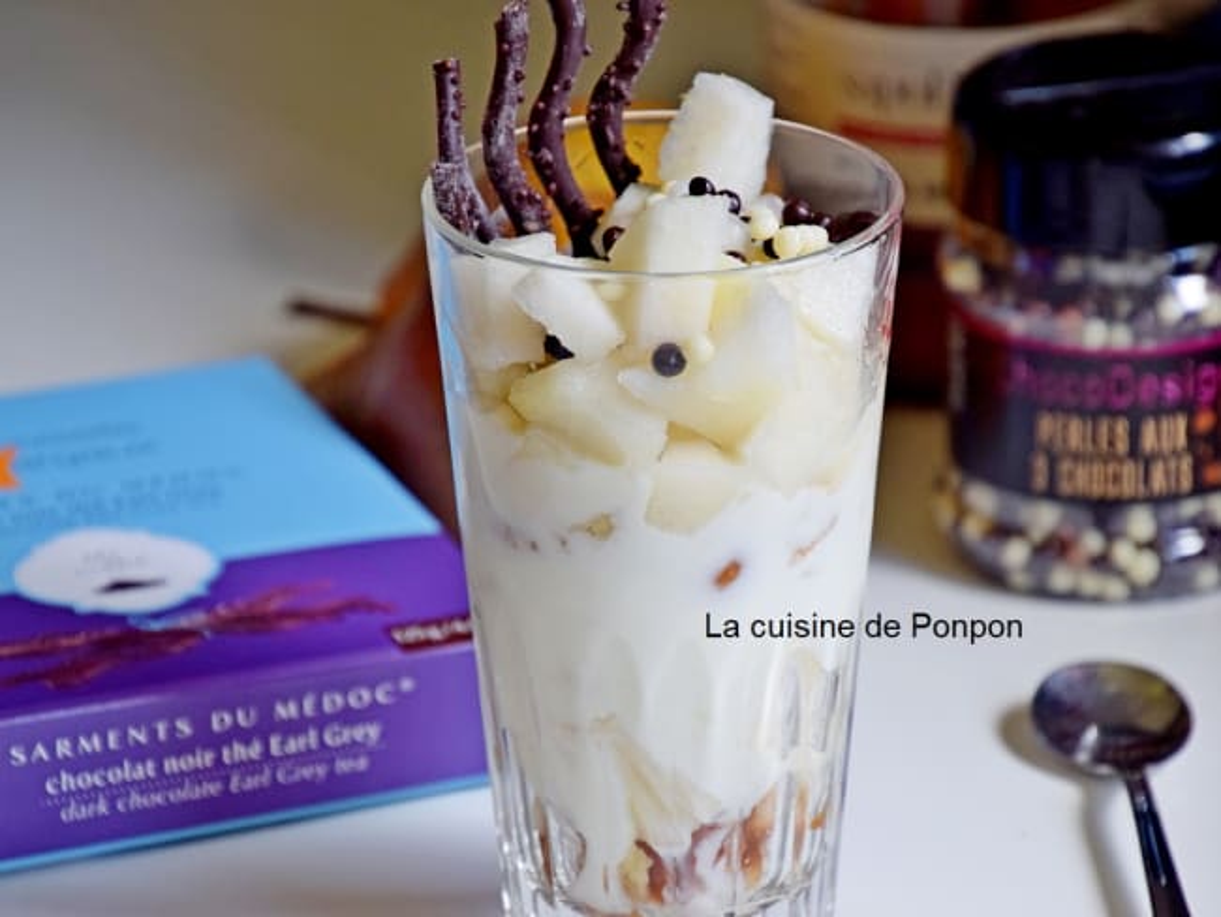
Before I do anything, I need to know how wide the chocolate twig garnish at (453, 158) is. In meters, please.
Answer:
0.005 m
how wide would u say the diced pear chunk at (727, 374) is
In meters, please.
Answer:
0.016 m
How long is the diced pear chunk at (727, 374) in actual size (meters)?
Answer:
0.024 m
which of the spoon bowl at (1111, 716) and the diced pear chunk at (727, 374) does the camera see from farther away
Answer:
The spoon bowl
